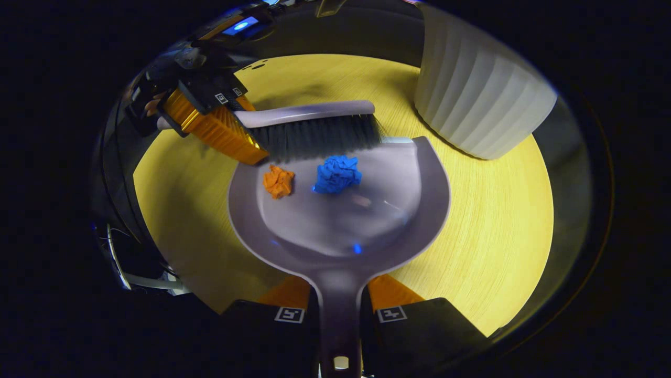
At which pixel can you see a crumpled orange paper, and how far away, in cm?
(278,181), 15.4 cm

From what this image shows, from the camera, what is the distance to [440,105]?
0.141m

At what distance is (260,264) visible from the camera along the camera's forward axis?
0.135 metres

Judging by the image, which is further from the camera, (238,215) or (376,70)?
(376,70)

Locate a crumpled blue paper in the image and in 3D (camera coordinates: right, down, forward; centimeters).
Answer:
(336, 174), at (0.0, -2.0, 15.5)

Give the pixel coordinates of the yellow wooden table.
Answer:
(498, 231)

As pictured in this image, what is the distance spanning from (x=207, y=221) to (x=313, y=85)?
0.998ft

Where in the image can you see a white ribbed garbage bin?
[479,100]

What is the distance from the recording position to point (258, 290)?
0.124 metres

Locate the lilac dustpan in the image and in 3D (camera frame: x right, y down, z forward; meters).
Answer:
(409,210), at (0.068, 0.018, 0.146)

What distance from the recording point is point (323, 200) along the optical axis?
157mm

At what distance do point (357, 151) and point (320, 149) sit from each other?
0.126ft

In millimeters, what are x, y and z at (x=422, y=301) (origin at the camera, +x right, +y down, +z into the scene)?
(47, 67, 64)

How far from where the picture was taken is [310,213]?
6.07 inches

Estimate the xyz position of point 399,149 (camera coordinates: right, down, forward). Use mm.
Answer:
(67, -52, 165)

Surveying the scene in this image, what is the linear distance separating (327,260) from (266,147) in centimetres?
12.9

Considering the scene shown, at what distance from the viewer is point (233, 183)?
13.7cm

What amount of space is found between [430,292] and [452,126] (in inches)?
7.79

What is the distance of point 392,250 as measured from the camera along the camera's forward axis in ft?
0.417

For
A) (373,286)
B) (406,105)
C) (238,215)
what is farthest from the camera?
(406,105)

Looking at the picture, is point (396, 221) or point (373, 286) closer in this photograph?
point (373, 286)

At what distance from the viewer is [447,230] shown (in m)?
0.130
